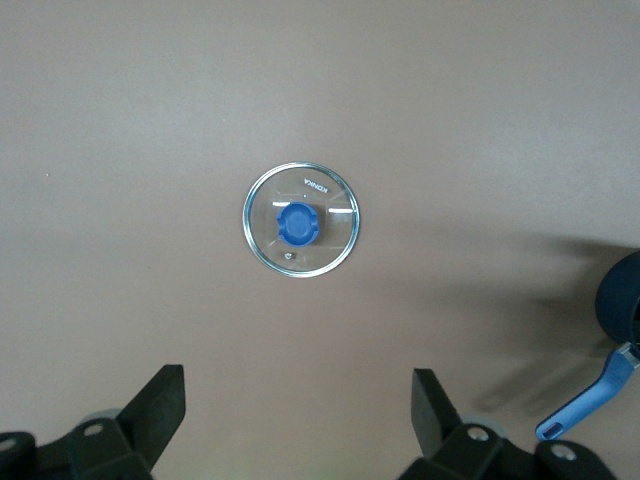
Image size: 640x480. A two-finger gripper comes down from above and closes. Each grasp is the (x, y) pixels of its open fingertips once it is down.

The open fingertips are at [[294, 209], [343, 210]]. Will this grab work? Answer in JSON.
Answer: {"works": false, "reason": "finger_hits_object"}

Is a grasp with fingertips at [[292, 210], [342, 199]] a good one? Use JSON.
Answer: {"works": false, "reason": "finger_hits_object"}

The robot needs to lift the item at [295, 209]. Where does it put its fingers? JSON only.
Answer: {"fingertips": [[277, 203], [321, 240]]}

